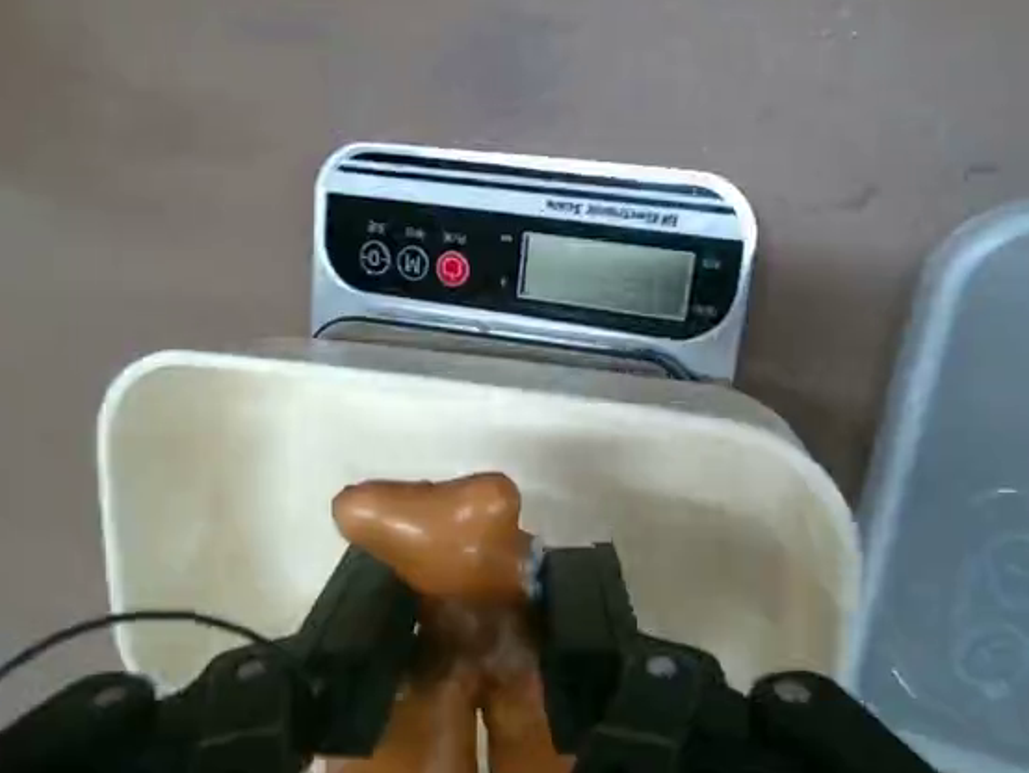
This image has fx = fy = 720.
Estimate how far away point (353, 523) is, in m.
0.124
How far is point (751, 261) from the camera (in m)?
0.216
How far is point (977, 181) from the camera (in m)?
0.210
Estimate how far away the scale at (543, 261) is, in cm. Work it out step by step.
Actual size ≈ 14.6 cm
Edges: (314, 233), (748, 281)
Size in pixels = √((748 − 314)² + (281 − 233)²) = 437 px
Depth = focal length × actual size / size in pixels = 720 × 14.6 / 437 = 24.1 cm
